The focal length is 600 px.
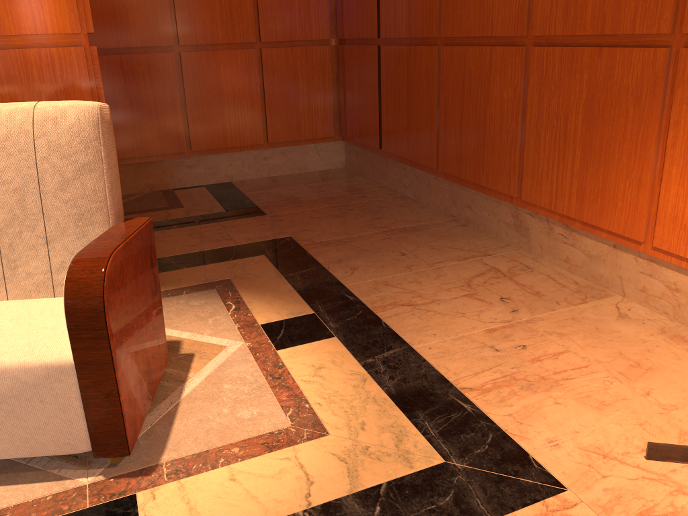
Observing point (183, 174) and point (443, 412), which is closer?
point (443, 412)

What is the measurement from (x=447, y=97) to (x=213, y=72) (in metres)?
1.99

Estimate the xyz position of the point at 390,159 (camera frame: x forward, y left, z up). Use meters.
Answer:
(4.48, -0.35, 0.56)

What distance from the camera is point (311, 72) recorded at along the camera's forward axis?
491 centimetres

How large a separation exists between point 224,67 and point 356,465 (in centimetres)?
368

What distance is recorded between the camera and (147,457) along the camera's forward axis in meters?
1.71

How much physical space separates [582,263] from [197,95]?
313cm

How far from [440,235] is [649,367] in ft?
5.11

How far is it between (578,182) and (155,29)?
322 centimetres

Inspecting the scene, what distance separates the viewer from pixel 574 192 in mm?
2706

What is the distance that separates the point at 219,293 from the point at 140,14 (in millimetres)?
2555

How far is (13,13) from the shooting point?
7.11ft

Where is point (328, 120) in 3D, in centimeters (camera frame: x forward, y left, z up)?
(509, 13, 97)

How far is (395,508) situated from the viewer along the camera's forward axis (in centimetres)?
149

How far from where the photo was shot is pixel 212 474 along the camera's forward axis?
1635 millimetres

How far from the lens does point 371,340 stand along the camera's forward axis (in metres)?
2.32

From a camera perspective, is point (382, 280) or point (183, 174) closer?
point (382, 280)

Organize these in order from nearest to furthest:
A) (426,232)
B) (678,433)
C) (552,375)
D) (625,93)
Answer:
(678,433) → (552,375) → (625,93) → (426,232)

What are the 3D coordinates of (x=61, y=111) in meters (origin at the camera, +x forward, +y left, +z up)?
(1.82, 0.86, 0.37)

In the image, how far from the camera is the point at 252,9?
4587 mm

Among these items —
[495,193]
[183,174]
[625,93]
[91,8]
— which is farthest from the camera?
[183,174]

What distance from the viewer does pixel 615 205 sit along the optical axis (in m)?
2.50

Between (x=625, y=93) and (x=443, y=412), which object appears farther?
(x=625, y=93)
